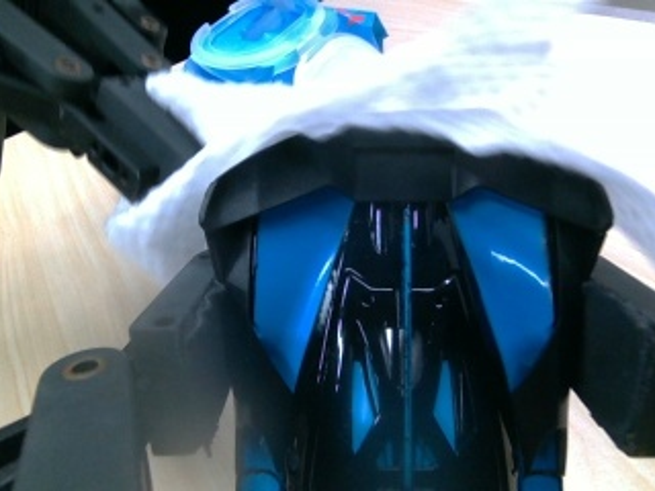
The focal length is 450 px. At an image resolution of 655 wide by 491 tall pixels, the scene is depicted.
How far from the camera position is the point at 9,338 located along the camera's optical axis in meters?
0.26

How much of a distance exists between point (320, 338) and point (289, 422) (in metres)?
0.01

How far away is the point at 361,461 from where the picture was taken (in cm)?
7.3

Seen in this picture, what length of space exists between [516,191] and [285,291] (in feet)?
0.13

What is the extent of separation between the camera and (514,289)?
0.226ft

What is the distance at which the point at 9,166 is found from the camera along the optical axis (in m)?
0.43

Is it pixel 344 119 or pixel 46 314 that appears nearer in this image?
pixel 344 119

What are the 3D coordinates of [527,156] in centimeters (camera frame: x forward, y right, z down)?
(6.7, 3.1, -1.4)

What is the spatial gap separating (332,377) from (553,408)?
0.118 ft

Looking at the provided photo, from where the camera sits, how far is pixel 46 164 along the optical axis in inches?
16.25

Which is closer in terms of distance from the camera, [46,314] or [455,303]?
[455,303]

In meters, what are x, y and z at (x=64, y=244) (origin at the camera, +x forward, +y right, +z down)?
(0.316, -0.181, -0.001)

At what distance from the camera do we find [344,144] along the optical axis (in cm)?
7.0

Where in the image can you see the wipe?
(492,93)

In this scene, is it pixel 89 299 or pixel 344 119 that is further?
pixel 89 299

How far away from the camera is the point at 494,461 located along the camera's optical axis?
0.07m

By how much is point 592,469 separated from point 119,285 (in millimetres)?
253

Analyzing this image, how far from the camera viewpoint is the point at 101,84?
102mm
